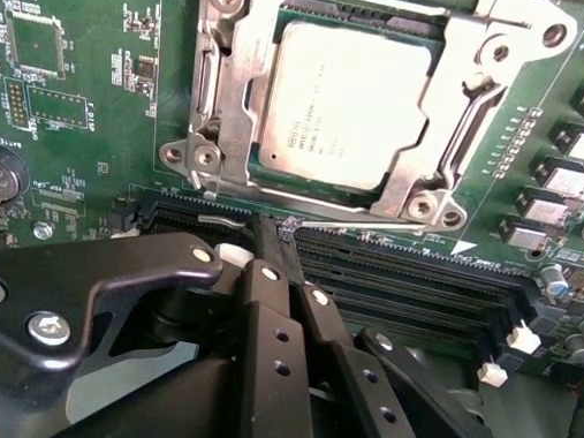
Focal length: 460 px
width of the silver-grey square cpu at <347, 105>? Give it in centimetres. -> roughly 4.3 cm
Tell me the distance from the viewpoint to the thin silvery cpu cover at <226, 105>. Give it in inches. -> roughly 5.2 in
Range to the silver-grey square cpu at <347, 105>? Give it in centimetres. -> roughly 12.5 cm
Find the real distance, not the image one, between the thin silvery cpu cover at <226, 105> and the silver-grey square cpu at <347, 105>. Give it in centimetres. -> roughly 3.4 cm
